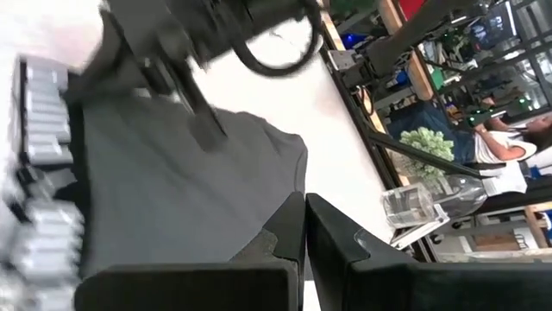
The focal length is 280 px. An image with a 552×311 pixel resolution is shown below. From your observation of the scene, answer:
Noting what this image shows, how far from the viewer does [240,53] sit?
215mm

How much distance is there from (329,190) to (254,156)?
186 millimetres

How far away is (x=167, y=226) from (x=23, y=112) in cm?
14.5

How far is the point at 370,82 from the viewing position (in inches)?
25.40

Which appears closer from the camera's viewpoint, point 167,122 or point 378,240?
point 378,240

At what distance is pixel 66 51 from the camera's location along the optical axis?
25.5 cm

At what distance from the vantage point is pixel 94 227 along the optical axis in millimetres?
220

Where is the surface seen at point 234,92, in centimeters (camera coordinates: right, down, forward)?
(-6.4, -9.6, 40.5)

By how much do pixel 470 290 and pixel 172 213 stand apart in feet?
0.89

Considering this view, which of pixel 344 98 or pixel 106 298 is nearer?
pixel 106 298

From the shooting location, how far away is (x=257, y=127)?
0.41 m

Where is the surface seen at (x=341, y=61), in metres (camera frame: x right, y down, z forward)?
(0.154, -0.236, 0.682)

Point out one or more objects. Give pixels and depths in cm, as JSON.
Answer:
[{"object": "grey cloth", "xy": [172, 190], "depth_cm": 28.2}]

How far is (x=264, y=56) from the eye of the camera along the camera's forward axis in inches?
19.39

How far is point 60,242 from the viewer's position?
0.658 feet

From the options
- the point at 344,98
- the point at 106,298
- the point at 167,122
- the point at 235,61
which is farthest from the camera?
the point at 344,98

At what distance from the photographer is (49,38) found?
248mm

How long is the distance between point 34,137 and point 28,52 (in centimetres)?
8.1
